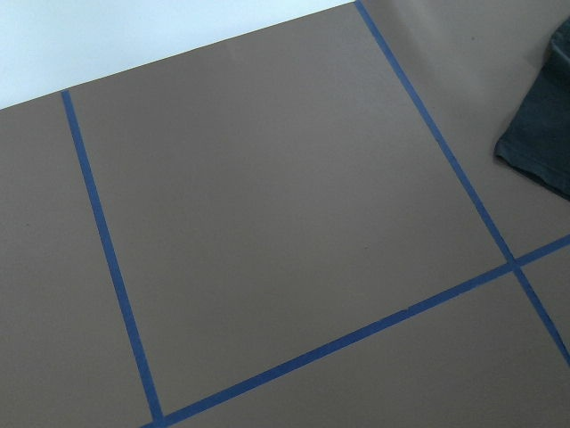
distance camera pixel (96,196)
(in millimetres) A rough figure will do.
461mm

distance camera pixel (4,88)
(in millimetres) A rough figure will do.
503mm

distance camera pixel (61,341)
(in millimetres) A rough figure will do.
410mm

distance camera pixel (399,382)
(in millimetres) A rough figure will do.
411mm

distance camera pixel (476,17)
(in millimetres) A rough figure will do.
568mm

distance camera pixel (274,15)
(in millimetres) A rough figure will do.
555mm

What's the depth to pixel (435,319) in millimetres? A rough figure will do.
433mm

